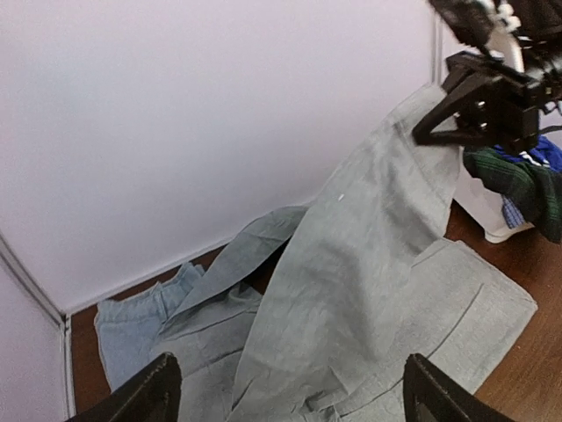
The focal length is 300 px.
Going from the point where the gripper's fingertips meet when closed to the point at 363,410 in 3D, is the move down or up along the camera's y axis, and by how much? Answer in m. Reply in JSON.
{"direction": "down", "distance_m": 0.193}

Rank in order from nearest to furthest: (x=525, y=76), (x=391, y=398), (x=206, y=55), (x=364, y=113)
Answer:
(x=525, y=76) < (x=391, y=398) < (x=206, y=55) < (x=364, y=113)

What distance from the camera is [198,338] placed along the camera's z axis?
0.398 m

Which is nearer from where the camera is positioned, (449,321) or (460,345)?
(460,345)

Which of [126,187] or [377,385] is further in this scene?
[126,187]

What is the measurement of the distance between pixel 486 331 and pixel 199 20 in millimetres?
711

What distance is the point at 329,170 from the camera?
74.9 cm

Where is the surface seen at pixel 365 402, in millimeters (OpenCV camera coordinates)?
(102, 239, 330)

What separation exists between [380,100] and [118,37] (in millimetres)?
640

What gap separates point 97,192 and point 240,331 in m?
0.362

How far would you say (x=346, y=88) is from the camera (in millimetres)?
655

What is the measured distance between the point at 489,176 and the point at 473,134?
0.964ft

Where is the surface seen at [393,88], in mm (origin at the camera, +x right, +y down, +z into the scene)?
(292, -365, 731)

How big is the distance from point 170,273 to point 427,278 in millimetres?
506

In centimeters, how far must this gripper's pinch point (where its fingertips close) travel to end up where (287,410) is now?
29.3

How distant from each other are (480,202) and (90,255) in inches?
32.24

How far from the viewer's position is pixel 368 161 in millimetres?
224

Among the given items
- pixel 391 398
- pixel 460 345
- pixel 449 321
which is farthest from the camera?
pixel 449 321

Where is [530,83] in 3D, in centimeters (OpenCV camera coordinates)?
(18.0, -10.2, 15.2)

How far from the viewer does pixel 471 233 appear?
0.560m

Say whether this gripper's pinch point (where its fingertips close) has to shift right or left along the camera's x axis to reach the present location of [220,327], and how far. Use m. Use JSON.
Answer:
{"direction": "left", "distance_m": 0.103}

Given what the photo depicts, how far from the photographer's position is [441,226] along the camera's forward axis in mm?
232

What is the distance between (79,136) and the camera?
41.2 centimetres

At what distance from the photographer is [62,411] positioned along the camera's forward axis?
33.3cm

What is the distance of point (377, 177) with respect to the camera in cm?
22.6

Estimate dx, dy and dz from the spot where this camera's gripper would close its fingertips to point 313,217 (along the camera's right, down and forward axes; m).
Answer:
(0.018, -0.055, 0.137)
